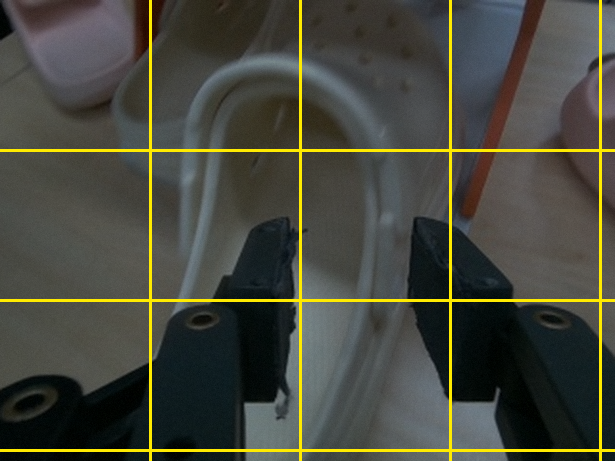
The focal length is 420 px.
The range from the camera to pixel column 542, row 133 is 26.4 cm.
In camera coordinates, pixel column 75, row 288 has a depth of 24.8 cm.
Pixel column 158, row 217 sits 27.0 cm from the camera.
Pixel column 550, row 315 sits 7.0 cm from the camera.
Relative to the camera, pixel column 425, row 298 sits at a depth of 9.1 cm.
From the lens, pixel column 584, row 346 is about 6.2 cm away.
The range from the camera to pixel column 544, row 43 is 31.4 cm.
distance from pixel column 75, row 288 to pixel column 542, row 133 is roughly 30.4 cm
